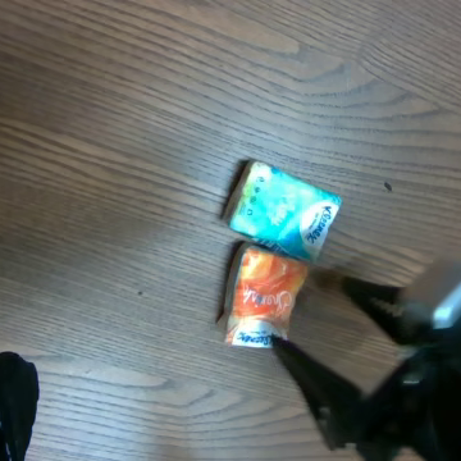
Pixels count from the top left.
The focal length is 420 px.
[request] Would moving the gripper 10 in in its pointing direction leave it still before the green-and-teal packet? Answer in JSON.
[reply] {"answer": false}
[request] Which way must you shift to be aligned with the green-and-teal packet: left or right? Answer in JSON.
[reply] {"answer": "right"}
